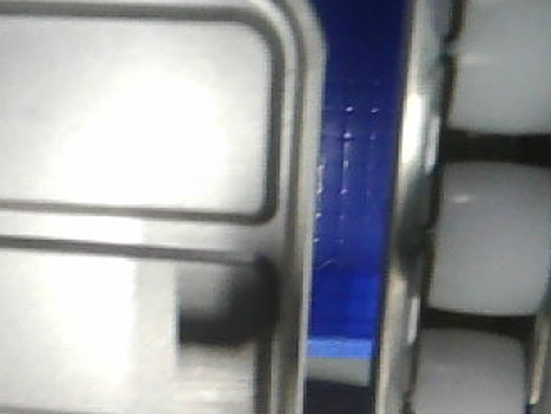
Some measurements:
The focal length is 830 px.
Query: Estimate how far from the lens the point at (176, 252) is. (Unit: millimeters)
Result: The depth is 151 mm.
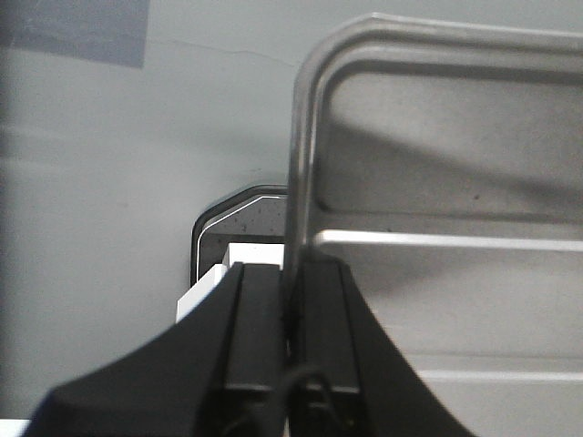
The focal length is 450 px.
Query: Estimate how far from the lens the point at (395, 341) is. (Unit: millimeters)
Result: The depth is 170 mm.
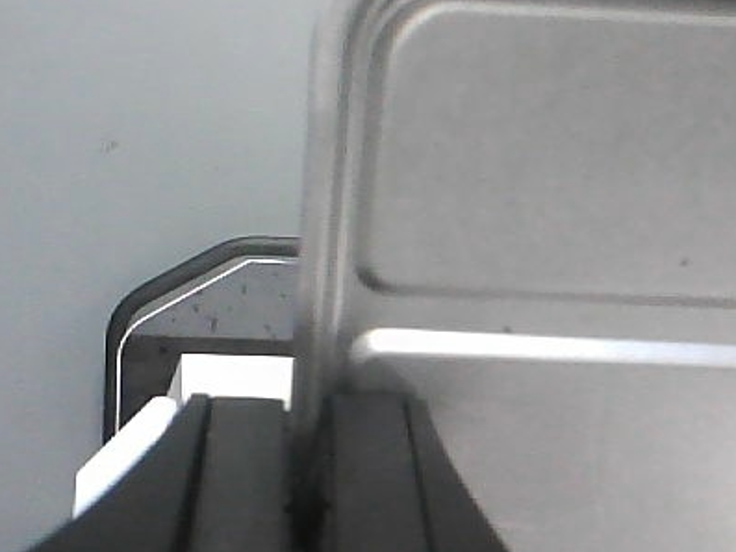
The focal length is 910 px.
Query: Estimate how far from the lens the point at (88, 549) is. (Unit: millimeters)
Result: The depth is 81 mm.
